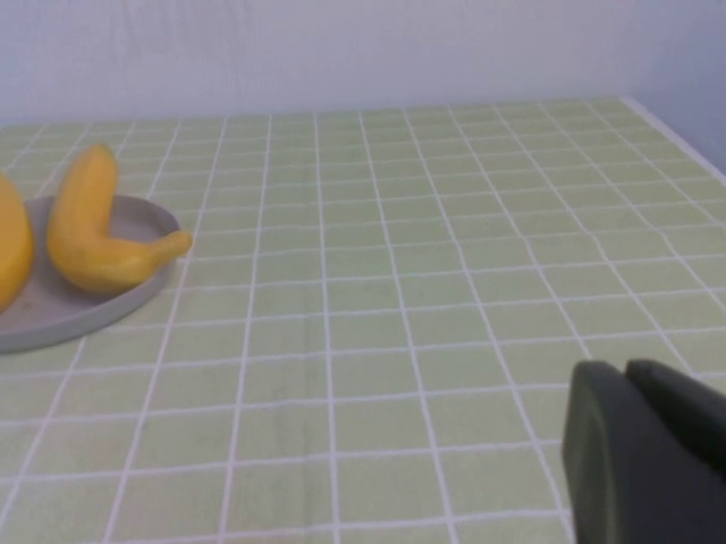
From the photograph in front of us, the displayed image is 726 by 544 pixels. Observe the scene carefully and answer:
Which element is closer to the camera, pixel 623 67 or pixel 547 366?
pixel 547 366

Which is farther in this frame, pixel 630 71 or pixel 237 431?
pixel 630 71

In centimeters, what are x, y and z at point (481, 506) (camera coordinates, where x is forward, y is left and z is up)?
(31.8, -5.6, -10.1)

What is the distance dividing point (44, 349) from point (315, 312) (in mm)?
167

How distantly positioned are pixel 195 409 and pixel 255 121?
453 millimetres

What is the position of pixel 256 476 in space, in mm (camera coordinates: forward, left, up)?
(335, 50, -92)

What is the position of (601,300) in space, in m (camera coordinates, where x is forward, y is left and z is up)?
(0.454, -0.158, -0.009)

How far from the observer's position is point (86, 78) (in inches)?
28.52

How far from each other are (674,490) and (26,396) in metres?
0.384

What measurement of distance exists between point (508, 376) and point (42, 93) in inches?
23.52

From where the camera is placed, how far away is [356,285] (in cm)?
47.7

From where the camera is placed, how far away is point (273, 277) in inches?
19.19

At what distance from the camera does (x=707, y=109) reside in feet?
2.616

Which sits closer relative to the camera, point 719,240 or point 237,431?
point 237,431

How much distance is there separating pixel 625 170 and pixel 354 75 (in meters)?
0.303

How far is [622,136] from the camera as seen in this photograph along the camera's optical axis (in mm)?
690

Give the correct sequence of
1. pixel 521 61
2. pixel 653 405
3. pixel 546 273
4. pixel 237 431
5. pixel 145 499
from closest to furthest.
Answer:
pixel 653 405 < pixel 145 499 < pixel 237 431 < pixel 546 273 < pixel 521 61

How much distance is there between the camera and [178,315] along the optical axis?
0.450 m

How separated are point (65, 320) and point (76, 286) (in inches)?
2.64

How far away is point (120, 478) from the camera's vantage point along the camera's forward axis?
33.6cm

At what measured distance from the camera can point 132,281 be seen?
0.442 meters

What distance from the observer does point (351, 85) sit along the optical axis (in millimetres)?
757

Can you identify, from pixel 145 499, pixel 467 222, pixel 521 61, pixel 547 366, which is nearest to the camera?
pixel 145 499
